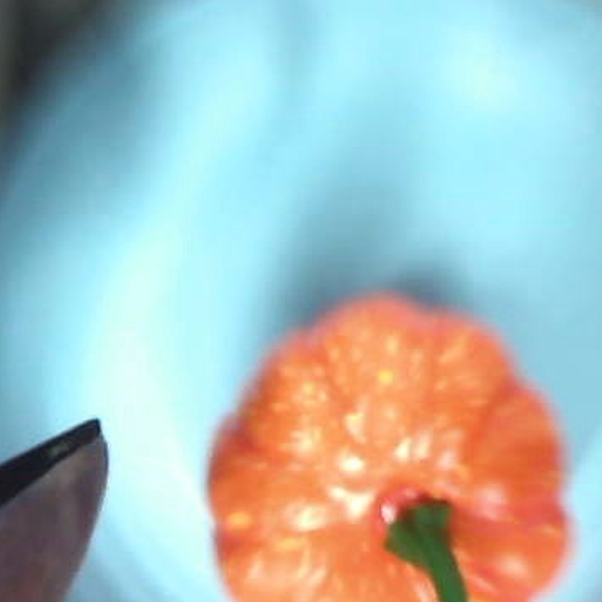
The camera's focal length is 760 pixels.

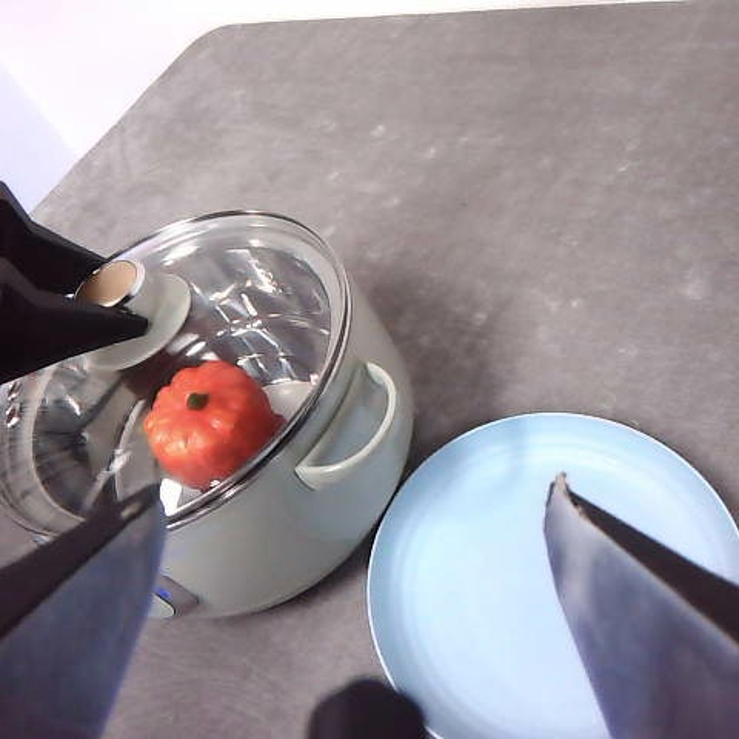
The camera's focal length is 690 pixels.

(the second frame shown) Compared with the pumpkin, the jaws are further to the right in the image.
